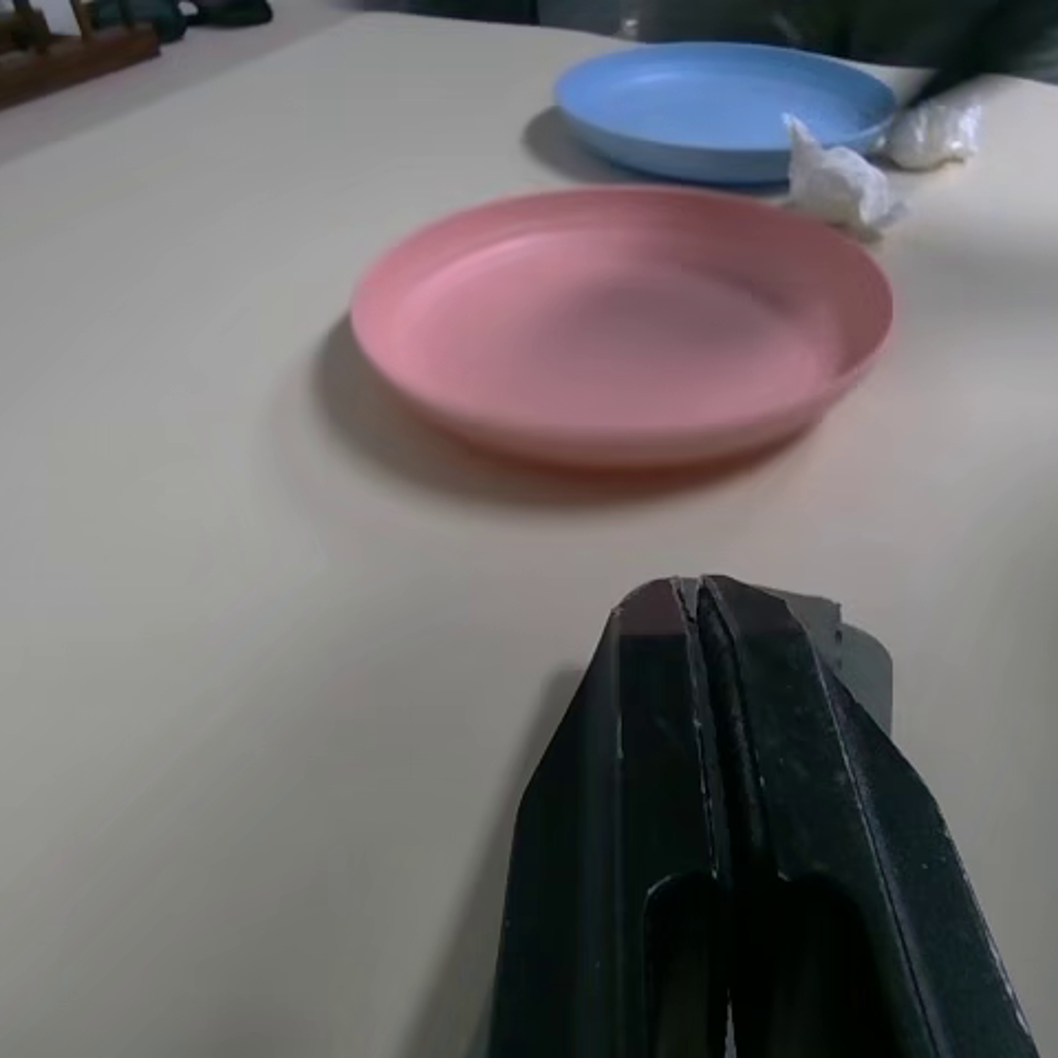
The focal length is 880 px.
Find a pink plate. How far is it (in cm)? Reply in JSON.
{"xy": [618, 325], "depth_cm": 33.2}
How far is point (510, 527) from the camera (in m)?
0.247
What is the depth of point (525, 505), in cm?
25.4
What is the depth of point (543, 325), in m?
0.333
